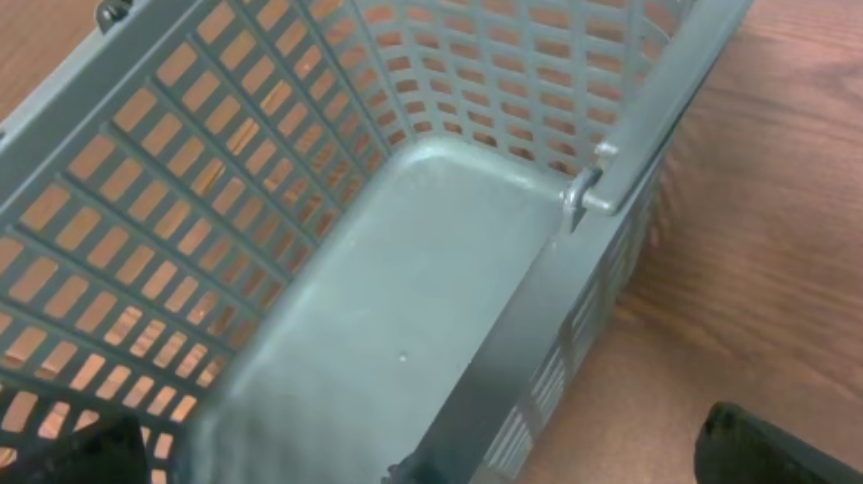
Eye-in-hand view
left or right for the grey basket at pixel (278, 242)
Left
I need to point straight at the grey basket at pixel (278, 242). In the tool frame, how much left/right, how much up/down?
Left: 110 mm / down: 143 mm
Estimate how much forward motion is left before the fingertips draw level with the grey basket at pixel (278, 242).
Approximately 340 mm
